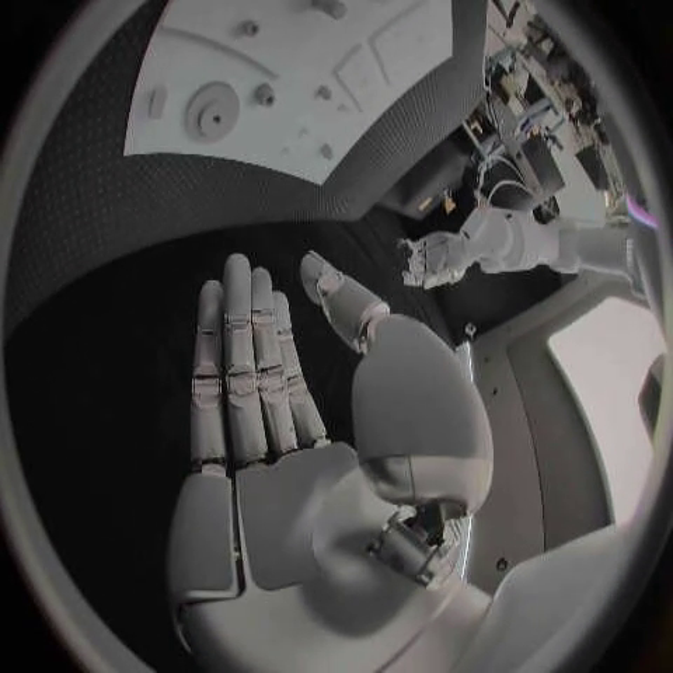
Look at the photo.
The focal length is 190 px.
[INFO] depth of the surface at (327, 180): 39.6 cm
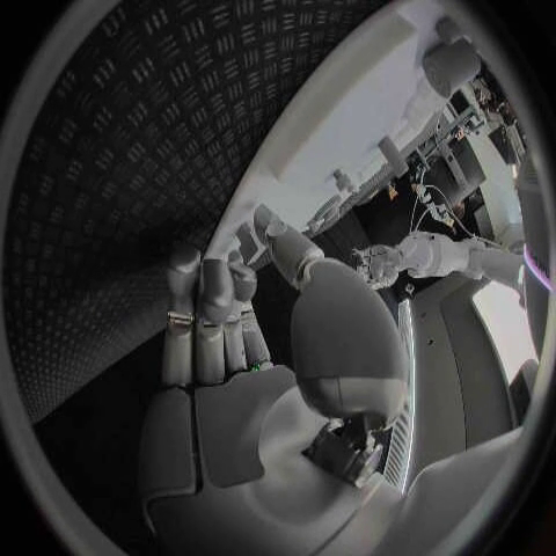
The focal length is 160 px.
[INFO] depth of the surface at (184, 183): 6.1 cm
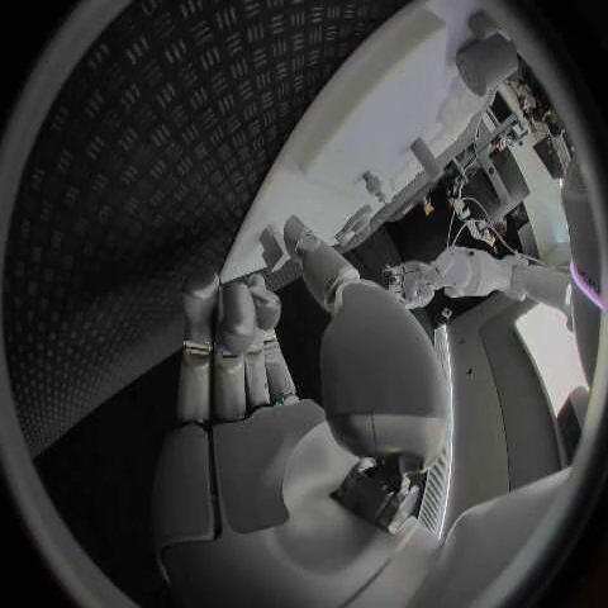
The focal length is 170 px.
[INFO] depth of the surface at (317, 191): 12.5 cm
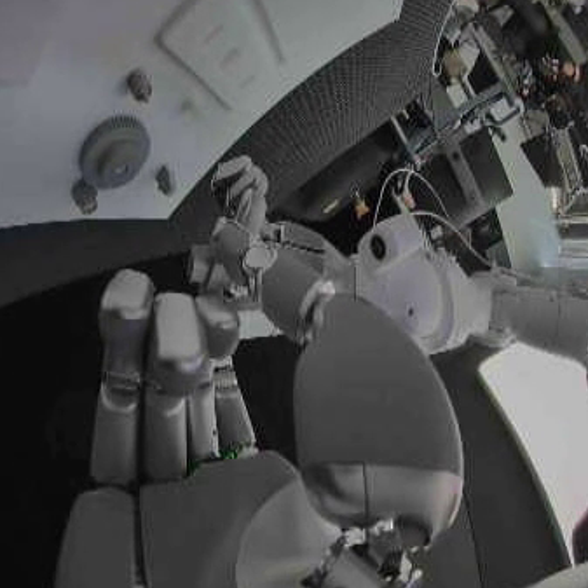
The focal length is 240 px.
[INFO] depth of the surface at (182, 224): 37.4 cm
